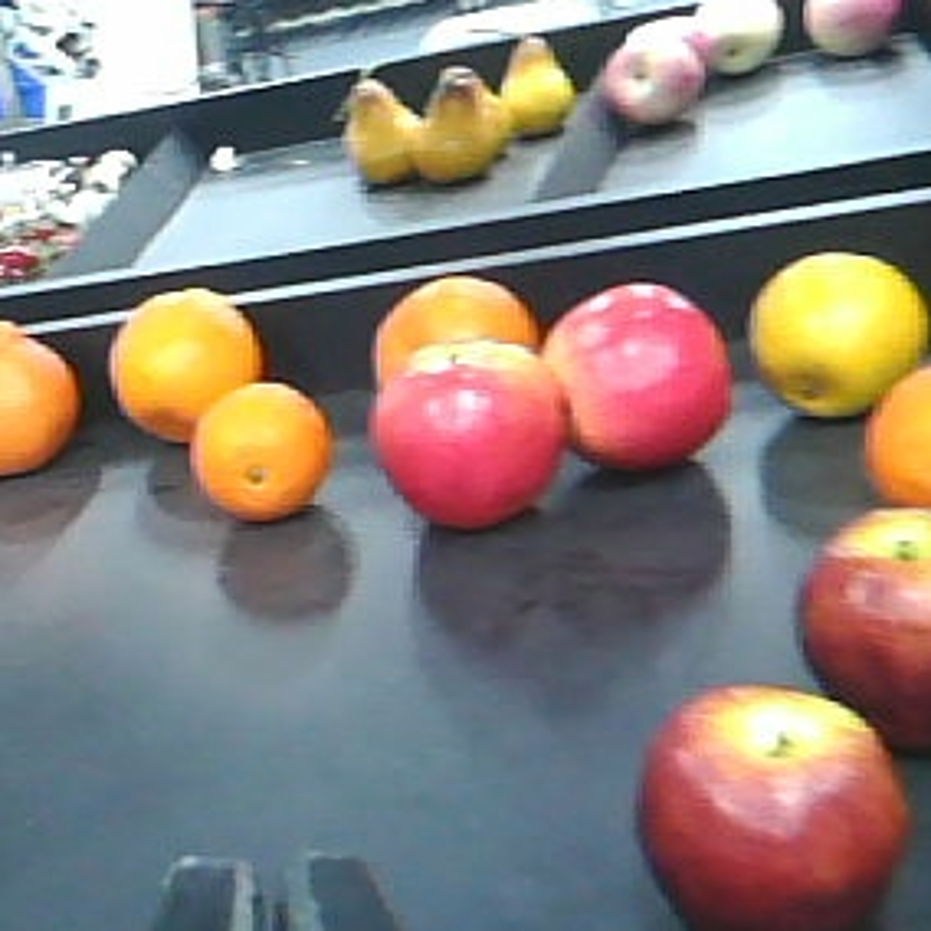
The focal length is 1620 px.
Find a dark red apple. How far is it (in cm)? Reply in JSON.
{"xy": [768, 808], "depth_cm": 44.8}
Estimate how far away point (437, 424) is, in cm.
78.2
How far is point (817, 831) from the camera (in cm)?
44.4
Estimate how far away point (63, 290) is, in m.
1.184
